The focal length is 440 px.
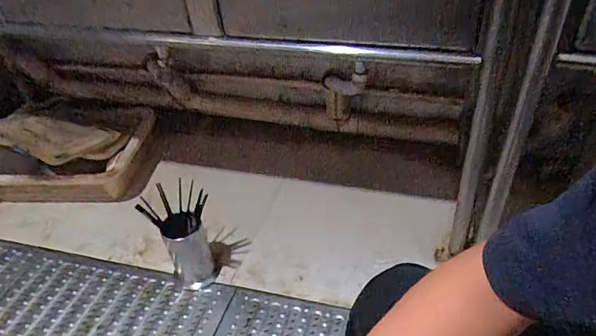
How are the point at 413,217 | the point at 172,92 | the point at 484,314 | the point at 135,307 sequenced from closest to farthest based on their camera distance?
the point at 484,314
the point at 135,307
the point at 413,217
the point at 172,92

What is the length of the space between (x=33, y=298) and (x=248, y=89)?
873 millimetres

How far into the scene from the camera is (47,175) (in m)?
1.387

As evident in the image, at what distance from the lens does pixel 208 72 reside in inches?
56.65

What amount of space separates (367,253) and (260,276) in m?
0.300

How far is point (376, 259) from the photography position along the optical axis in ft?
3.912

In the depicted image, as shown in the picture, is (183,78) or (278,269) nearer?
(278,269)

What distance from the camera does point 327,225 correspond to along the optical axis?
50.97 inches

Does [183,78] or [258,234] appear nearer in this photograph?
[258,234]

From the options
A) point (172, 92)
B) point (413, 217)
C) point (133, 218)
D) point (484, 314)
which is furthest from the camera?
point (172, 92)

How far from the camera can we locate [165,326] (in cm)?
106.7

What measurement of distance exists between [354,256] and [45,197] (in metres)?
1.001

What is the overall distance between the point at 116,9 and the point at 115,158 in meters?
0.488

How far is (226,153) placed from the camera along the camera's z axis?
181.3cm

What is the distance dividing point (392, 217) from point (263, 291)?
42.8 cm

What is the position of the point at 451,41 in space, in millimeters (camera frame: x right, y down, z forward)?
(270, -219, 763)

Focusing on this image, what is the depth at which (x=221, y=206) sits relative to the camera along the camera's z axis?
4.299ft

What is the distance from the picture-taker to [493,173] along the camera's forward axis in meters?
0.909

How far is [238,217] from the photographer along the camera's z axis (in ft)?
4.238

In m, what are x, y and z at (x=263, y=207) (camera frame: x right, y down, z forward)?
(-0.103, 0.121, 1.334)

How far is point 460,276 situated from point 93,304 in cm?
105.8

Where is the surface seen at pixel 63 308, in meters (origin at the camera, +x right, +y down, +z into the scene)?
(-0.598, 0.361, 1.153)

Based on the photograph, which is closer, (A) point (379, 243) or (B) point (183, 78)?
(A) point (379, 243)
